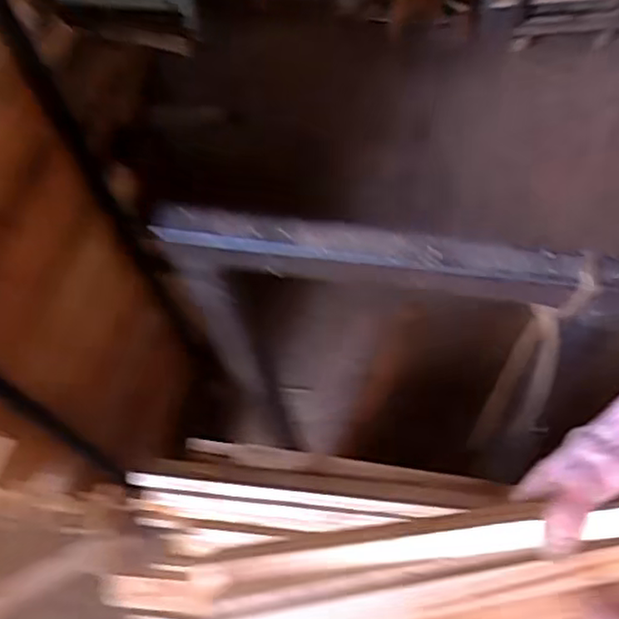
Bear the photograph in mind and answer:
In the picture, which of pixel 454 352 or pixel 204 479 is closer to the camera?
pixel 204 479

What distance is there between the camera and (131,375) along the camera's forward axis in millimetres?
1402

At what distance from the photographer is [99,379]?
1358mm

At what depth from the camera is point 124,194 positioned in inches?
49.45

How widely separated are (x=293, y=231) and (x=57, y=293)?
82.2cm

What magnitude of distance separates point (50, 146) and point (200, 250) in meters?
0.62

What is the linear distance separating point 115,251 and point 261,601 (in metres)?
0.91

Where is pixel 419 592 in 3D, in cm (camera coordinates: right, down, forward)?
(7.8, 19.9, 45.9)

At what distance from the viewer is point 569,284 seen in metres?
0.47

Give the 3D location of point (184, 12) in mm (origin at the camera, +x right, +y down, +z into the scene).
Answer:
(-494, -1193, 2705)

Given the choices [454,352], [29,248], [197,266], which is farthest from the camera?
[454,352]

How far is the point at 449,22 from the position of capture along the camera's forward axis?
2.60m

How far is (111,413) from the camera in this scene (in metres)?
1.37

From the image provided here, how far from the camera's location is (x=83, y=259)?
4.017 feet

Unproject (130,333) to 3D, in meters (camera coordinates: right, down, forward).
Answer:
(-0.362, 0.049, 1.394)

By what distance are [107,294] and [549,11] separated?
1897 millimetres

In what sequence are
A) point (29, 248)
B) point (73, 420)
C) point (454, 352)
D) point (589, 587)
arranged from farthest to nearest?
point (454, 352)
point (73, 420)
point (29, 248)
point (589, 587)

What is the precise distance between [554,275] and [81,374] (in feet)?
3.49

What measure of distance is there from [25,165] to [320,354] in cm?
108.6

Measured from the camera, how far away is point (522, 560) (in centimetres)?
44.8

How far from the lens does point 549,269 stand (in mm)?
470

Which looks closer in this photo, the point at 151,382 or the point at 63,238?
the point at 63,238

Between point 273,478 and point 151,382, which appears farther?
point 151,382
